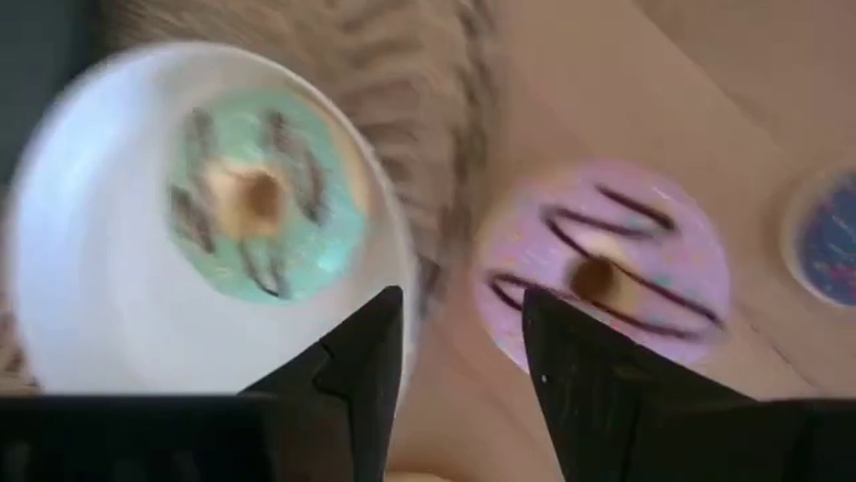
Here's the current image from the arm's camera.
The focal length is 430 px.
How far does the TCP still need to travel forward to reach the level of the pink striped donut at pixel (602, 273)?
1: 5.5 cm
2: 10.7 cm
1
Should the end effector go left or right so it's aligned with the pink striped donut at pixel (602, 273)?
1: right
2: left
1
